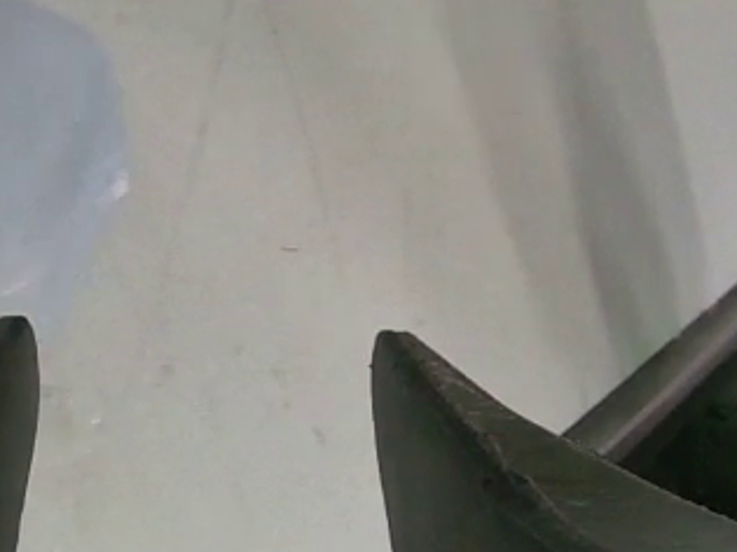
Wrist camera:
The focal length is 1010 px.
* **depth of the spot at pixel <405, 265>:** 34.5 cm
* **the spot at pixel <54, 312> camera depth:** 24.7 cm
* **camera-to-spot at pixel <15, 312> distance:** 23.9 cm
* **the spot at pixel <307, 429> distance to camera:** 30.9 cm
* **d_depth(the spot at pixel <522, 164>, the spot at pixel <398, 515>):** 26.5 cm
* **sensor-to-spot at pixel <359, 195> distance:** 33.0 cm
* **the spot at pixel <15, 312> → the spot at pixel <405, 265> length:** 14.6 cm
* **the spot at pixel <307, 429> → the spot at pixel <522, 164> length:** 14.7 cm
